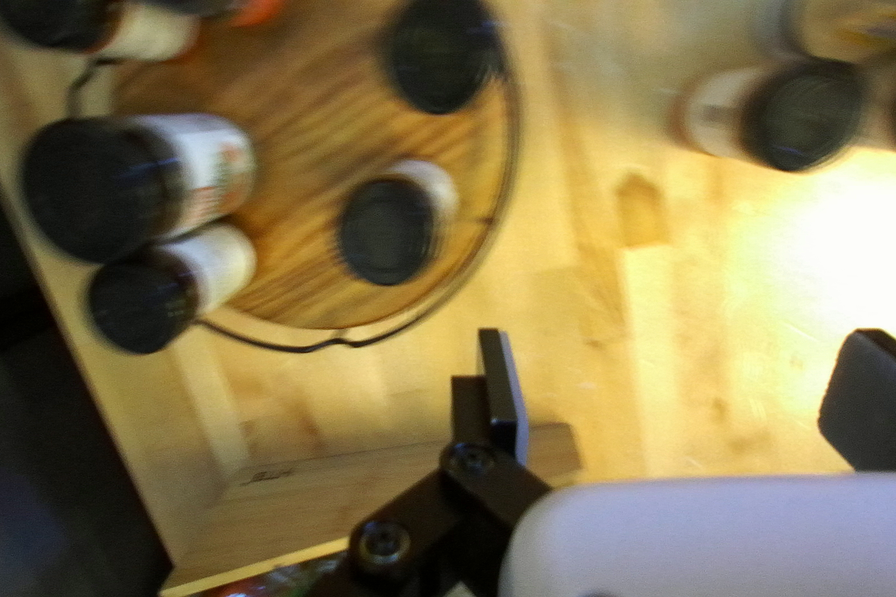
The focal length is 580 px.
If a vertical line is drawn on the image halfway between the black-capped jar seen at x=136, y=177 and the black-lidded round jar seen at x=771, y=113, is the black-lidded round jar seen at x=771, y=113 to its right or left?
right

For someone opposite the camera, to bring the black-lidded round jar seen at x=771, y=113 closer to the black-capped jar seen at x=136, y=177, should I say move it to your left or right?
right

